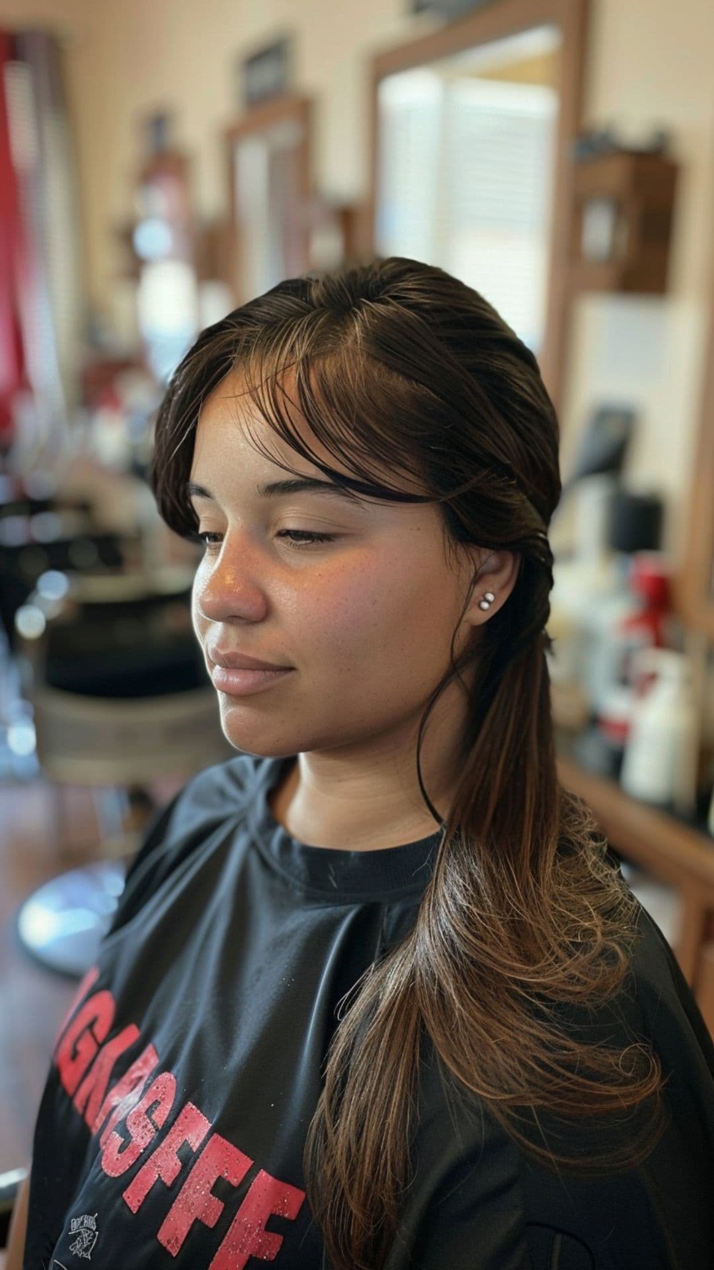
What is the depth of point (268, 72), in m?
2.990
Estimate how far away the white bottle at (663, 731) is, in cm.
150.5
